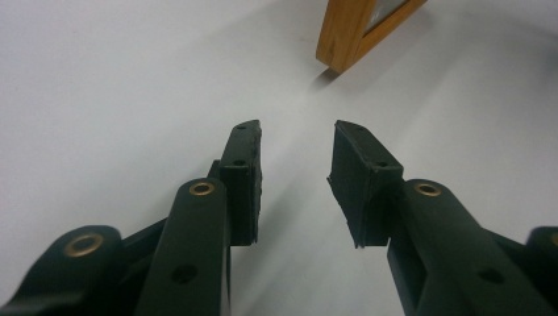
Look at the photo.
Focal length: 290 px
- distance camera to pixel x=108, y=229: 0.06 meters
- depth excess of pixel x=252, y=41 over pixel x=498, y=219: 0.03 meters
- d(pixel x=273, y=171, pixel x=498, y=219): 0.13 meters
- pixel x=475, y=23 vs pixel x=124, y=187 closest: pixel x=124, y=187
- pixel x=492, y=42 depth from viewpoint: 0.27 meters
